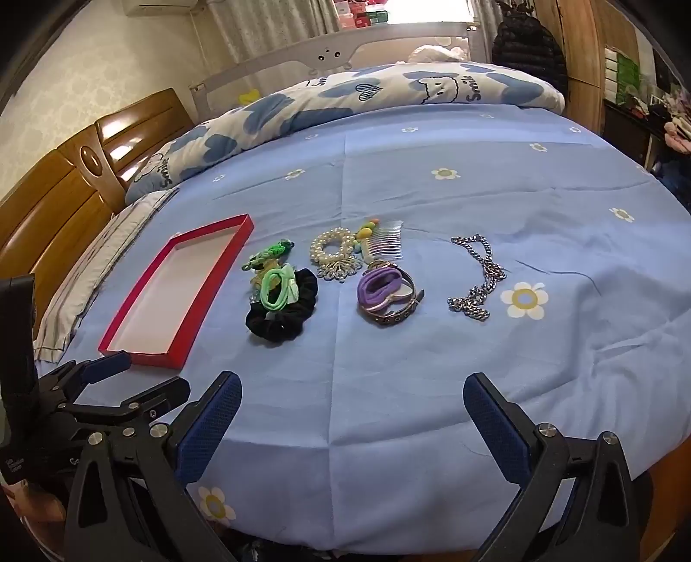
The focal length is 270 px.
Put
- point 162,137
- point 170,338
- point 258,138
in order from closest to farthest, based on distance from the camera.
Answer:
point 170,338, point 258,138, point 162,137

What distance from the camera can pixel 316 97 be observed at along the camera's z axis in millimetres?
765

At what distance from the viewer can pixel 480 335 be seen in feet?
0.66

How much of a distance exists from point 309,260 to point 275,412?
0.631 ft

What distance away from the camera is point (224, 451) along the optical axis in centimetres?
17.6

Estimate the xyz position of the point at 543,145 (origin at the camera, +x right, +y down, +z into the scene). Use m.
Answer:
(0.472, -0.373, 0.449)

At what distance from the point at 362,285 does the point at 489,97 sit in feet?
3.29

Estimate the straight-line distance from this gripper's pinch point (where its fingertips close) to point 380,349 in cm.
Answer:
9.0

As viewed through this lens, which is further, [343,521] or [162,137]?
[162,137]

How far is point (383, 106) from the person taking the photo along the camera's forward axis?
0.76 meters

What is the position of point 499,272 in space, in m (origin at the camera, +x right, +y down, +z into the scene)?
(0.151, -0.025, 0.242)

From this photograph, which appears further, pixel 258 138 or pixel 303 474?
pixel 258 138

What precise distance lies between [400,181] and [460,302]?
27.6 centimetres

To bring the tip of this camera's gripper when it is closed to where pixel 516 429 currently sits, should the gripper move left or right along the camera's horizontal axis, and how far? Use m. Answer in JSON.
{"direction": "right", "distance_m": 0.051}

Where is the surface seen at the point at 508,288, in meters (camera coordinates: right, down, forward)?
(0.151, -0.008, 0.224)

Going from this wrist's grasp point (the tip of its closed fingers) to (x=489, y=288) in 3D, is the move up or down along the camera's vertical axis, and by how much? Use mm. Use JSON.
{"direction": "up", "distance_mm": 45}

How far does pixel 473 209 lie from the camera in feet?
1.07

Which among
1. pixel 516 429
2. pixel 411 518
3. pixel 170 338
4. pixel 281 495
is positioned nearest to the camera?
pixel 516 429

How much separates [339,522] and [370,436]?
6.8 centimetres

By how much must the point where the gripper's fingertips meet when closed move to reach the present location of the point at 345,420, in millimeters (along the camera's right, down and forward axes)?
(-6, 52, 48)

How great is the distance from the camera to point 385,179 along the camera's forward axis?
432 mm

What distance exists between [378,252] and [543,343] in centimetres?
19.8

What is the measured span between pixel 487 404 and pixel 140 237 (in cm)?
91.0

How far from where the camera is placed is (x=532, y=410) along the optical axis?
0.14 metres

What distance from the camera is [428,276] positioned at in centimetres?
26.4

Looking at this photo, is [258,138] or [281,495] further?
[258,138]

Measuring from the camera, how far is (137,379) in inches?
9.75
